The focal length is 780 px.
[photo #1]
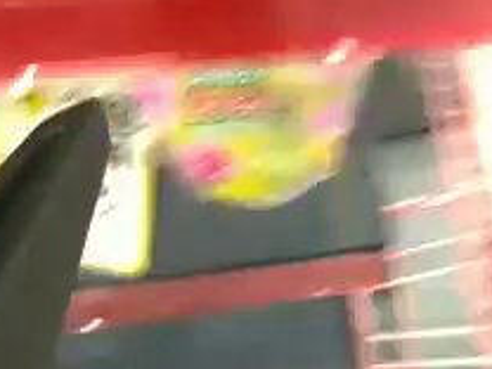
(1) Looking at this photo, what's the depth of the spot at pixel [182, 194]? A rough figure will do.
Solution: 66 cm
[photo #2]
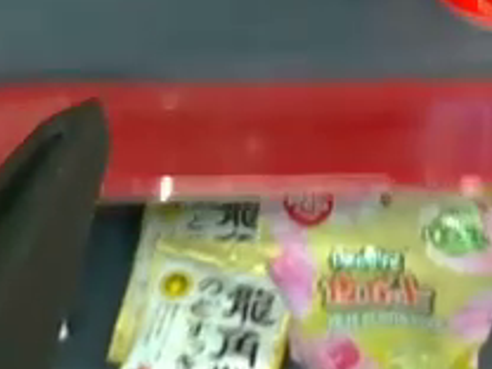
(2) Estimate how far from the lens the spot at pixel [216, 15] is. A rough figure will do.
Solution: 28 cm
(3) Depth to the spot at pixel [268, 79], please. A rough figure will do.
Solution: 26 cm
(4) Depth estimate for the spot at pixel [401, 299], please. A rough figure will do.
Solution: 53 cm
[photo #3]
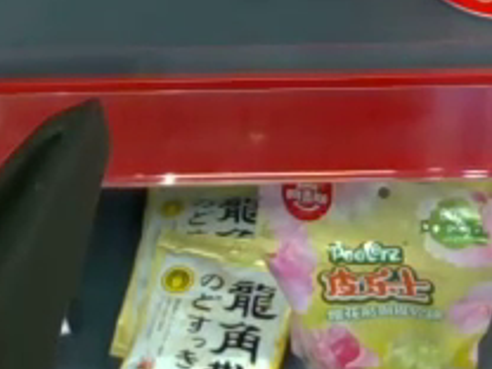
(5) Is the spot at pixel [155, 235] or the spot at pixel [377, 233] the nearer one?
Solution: the spot at pixel [377, 233]
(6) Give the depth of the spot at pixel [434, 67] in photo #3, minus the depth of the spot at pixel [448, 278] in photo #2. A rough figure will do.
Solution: -25 cm
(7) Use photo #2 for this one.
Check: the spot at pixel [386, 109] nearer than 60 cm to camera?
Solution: yes
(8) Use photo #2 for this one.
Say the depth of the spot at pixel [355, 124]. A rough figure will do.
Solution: 27 cm
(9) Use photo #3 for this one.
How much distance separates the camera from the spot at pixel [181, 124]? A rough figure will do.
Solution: 28 cm
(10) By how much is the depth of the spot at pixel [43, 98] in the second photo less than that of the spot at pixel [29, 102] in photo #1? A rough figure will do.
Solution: 39 cm
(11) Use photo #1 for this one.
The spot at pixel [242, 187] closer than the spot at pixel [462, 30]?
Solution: no
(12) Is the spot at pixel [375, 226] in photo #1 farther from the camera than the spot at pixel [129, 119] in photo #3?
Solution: yes
